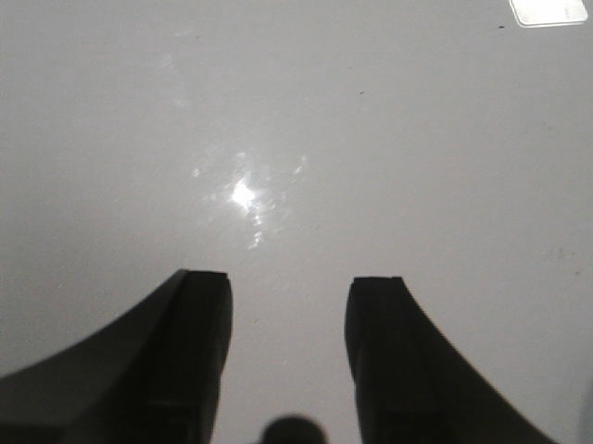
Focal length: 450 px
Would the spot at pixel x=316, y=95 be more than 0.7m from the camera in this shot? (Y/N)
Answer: N
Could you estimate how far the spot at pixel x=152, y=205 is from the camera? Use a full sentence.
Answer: The spot at pixel x=152, y=205 is at a depth of 0.373m.
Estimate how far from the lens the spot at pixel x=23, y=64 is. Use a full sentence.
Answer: From the lens, the spot at pixel x=23, y=64 is about 0.436m away.
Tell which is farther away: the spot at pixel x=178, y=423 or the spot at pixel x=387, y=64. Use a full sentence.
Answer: Given the spot at pixel x=178, y=423 and the spot at pixel x=387, y=64, the farther one from the lens is the spot at pixel x=387, y=64.
